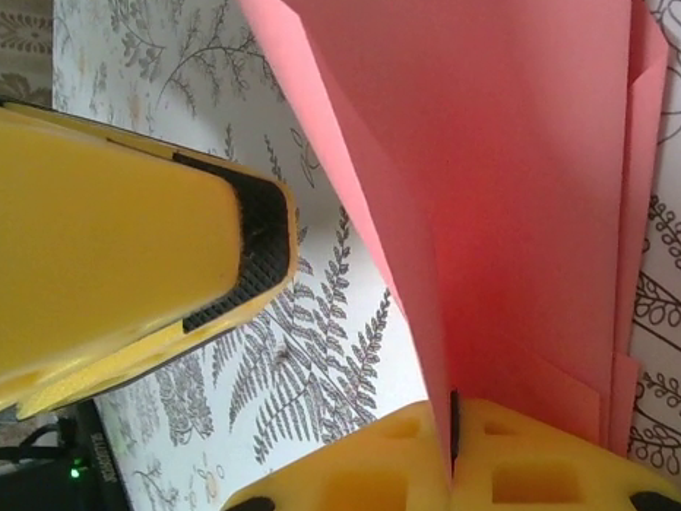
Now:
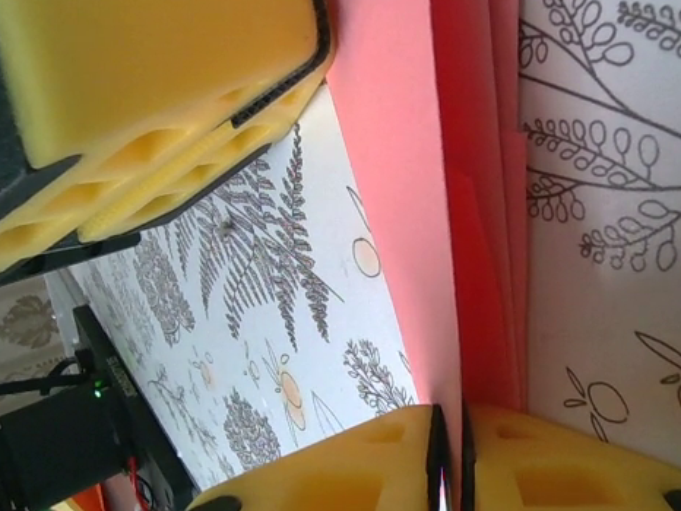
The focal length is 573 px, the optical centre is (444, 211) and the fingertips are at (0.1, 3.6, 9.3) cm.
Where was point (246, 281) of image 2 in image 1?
[288, 412]
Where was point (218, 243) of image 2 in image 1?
[265, 365]
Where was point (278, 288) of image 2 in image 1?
[326, 431]
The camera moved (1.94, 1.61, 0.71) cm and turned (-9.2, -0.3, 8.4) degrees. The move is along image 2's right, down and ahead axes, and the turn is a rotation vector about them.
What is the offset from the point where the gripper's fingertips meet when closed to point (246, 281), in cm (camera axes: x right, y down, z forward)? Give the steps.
In image 1: (288, 412)
Lens distortion: small
With the camera's turn undone = (288, 412) rotated by (9.2, 0.3, -8.4) degrees = (321, 333)
Parallax in x = 321 - 246 = 75 px
Pixels from centre = 321 - 444 = -123 px
Depth = (focal length * move right - pixels from centre * move ahead) / parallax = (573 * 1.94 - (-123) * 0.71) / 75 = (1111.62 - (-87.33)) / 75 = 1198.95 / 75 = 16.0 cm
Right of the camera = (x - centre x) * depth / focal length = (246 - 444) * 16.0 / 573 = -5.5 cm
Down from the camera = (y - centre y) * depth / focal length = (281 - 211) * 16.0 / 573 = 2.0 cm
From the fingertips = (right, down, depth) - fingertips = (-5.5, 2.0, 16.0) - (0.1, 3.6, 9.3) = (-5.6, -1.6, 6.7) cm
If I closed now, would that point be between the fingertips? no
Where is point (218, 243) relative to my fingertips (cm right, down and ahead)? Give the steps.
In image 1: (265, 365)
Lens distortion: small
With the camera's turn undone = (265, 365) rotated by (9.2, 0.3, -8.4) degrees = (291, 293)
Parallax in x = 291 - 218 = 73 px
Pixels from centre = 291 - 444 = -153 px
Depth = (focal length * move right - pixels from centre * move ahead) / parallax = (573 * 1.94 - (-153) * 0.71) / 73 = (1111.62 - (-108.63)) / 73 = 1220.25 / 73 = 16.7 cm
Right of the camera = (x - centre x) * depth / focal length = (218 - 444) * 16.7 / 573 = -6.6 cm
Down from the camera = (y - centre y) * depth / focal length = (243 - 211) * 16.7 / 573 = 0.9 cm
From the fingertips = (right, down, depth) - fingertips = (-6.6, 0.9, 16.7) - (0.1, 3.6, 9.3) = (-6.7, -2.7, 7.4) cm
If I closed now, would that point be between the fingertips? no
